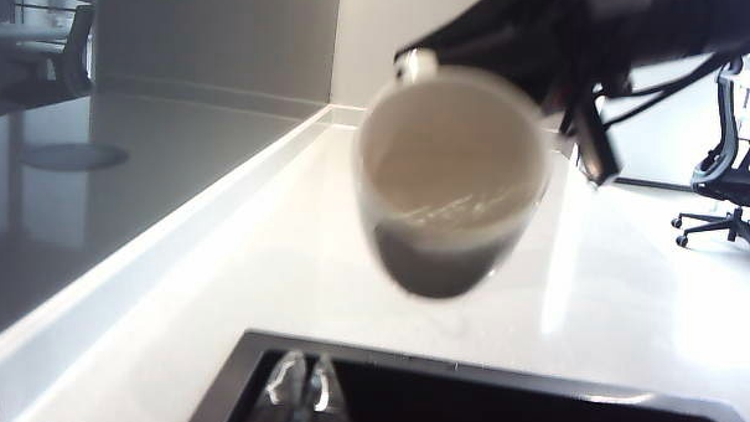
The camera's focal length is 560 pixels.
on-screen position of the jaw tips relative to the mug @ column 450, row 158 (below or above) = below
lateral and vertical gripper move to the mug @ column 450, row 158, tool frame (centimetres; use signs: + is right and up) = [+4.9, -5.1]
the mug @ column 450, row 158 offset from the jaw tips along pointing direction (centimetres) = 16.7
